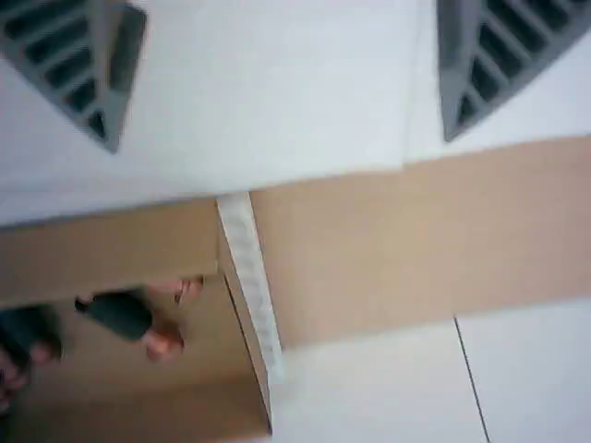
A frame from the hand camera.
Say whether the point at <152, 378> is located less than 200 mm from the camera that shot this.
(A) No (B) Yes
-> (A) No
